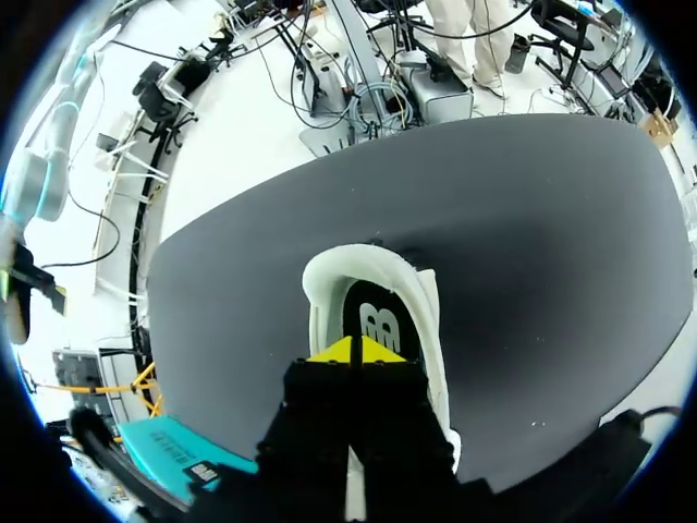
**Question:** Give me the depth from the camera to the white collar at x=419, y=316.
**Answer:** I'd estimate 113 millimeters.

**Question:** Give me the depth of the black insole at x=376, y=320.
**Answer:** I'd estimate 152 millimeters.

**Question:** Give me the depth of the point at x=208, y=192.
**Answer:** I'd estimate 1504 millimeters.

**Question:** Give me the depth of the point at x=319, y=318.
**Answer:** I'd estimate 140 millimeters.

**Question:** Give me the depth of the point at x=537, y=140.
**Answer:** I'd estimate 185 millimeters.

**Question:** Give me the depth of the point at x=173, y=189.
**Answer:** I'd estimate 1783 millimeters.

